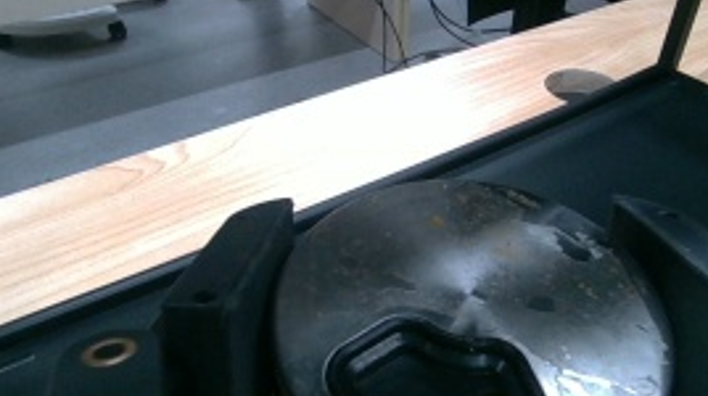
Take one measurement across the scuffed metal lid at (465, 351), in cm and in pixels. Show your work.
True span ≈ 4.8 cm
Edge pixels: (276, 351), (669, 351)
Span in pixels = 669 − 276 = 393 px
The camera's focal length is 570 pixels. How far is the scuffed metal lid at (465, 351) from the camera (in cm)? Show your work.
Distance = focal length × true span ÷ span in pixels = 570 × 4.8 ÷ 393 = 7.0 cm
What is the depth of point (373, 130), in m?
0.361
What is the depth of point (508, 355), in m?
0.067
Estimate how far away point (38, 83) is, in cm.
163.8
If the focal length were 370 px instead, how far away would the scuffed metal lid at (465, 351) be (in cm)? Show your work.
Distance = focal length × true span ÷ span in pixels = 370 × 4.8 ÷ 393 = 4.5 cm
